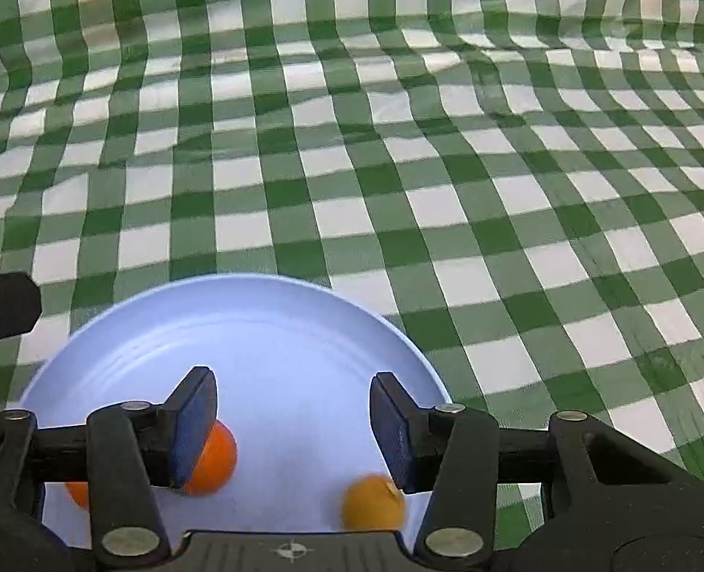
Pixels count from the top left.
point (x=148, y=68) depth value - 455 mm.
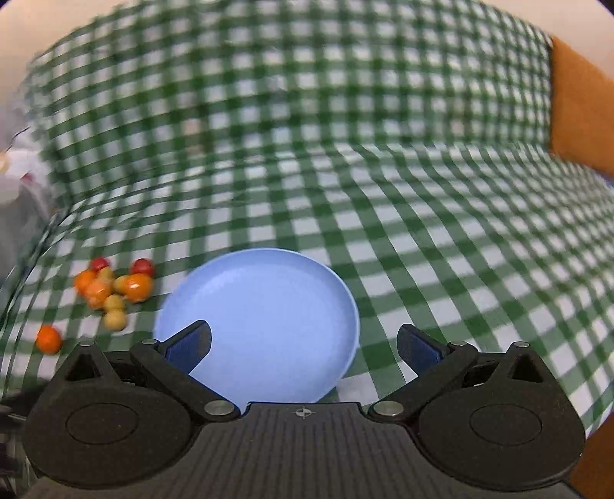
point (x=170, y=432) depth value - 46 mm.
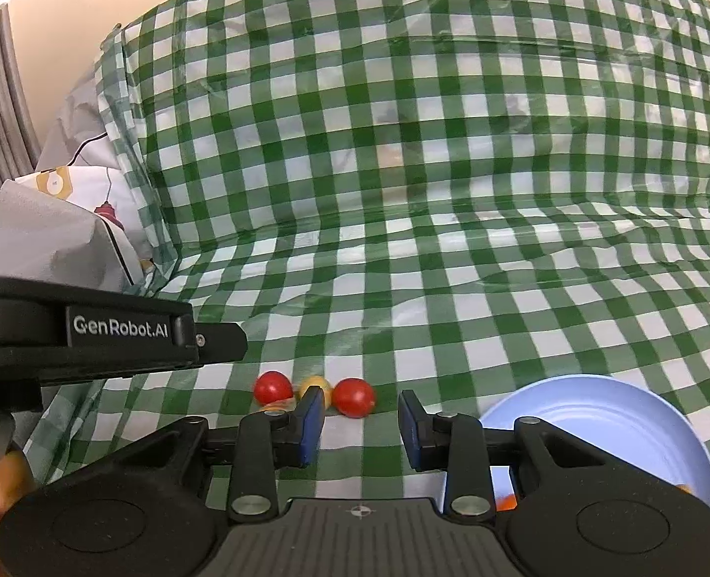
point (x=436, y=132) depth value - 458 mm.
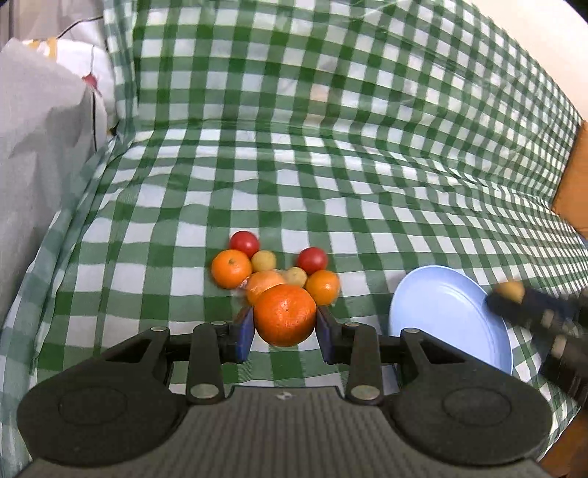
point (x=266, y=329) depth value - 130 mm.
